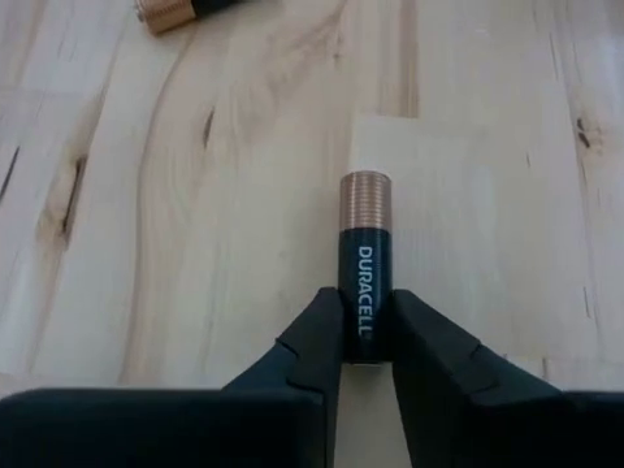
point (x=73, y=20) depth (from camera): 6 inches
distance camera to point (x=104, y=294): 4 inches
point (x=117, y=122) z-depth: 5 inches
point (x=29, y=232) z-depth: 5 inches
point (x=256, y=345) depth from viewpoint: 4 inches
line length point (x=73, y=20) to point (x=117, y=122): 2 inches
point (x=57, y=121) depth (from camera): 5 inches
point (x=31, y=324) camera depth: 4 inches
